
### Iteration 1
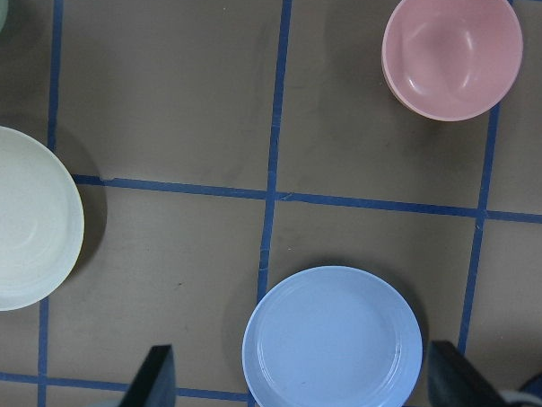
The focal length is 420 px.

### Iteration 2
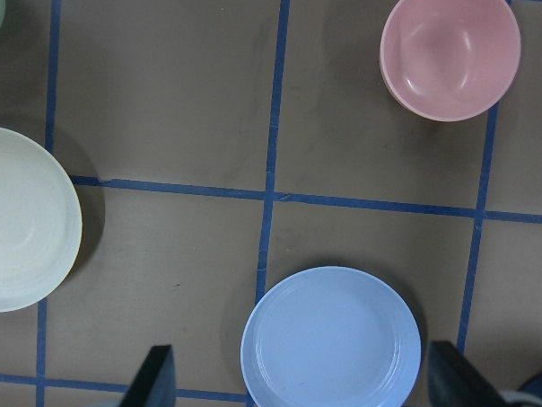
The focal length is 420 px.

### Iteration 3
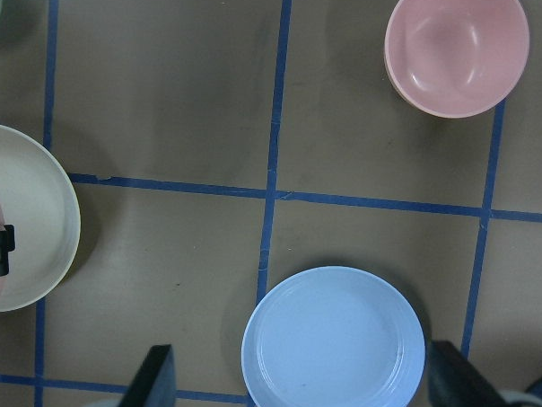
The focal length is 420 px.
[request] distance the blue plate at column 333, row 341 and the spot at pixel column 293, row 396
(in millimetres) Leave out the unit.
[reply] 79
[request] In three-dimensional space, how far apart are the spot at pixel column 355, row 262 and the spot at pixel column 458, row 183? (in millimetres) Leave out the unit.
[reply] 141
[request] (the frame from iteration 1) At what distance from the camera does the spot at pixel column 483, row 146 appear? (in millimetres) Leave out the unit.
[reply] 465
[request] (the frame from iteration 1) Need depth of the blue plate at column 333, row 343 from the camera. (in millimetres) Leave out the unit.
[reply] 483
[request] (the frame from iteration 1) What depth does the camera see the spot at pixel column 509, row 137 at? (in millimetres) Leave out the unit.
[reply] 464
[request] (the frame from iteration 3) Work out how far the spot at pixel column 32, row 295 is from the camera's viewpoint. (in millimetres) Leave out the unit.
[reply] 447
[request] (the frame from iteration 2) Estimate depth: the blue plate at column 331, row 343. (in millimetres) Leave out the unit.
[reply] 483
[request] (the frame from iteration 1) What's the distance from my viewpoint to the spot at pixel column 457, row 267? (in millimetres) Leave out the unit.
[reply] 479
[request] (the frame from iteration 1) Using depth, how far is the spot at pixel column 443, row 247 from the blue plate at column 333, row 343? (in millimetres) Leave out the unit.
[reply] 167
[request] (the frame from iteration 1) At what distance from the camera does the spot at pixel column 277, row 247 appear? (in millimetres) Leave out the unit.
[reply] 476
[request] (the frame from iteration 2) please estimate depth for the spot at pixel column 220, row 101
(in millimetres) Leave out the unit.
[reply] 457
